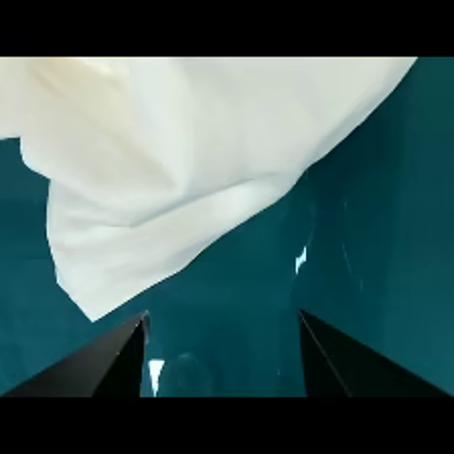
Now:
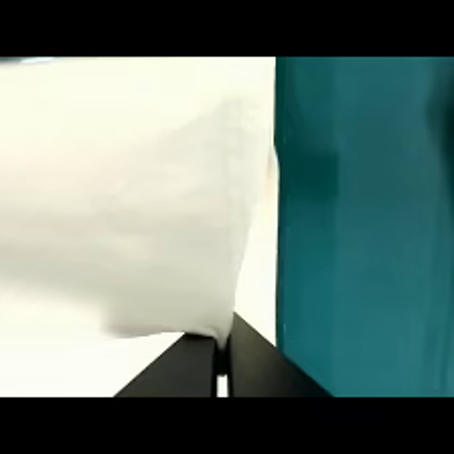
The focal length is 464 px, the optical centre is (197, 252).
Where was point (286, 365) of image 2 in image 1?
on the gripper
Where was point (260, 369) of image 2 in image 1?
on the gripper
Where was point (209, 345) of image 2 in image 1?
on the gripper
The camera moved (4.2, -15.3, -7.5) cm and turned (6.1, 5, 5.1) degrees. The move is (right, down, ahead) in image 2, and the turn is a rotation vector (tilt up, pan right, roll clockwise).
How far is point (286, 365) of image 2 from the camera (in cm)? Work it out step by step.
Match in image 1: it moves with the camera, so can't triangulate
Depth by eye ≈ 12.1 cm
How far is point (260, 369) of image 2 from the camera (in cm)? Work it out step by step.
Match in image 1: it moves with the camera, so can't triangulate
Depth by eye ≈ 11.8 cm
